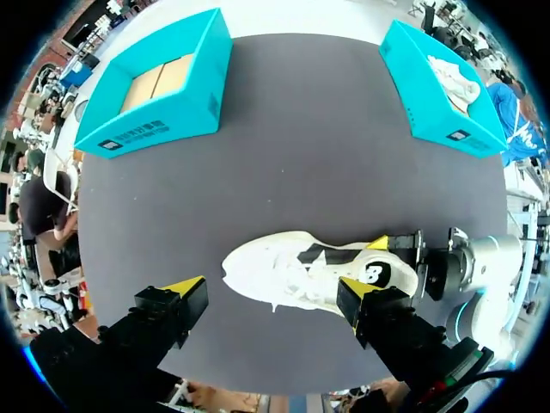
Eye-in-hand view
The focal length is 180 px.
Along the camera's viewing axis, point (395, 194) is 11in out.
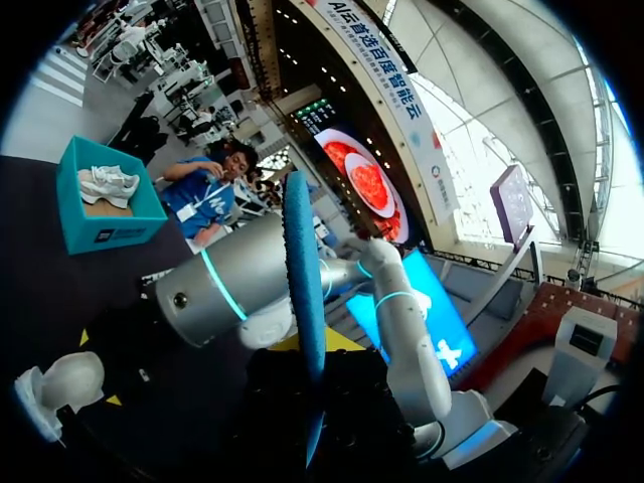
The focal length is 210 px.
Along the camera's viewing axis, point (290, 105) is 239in out.
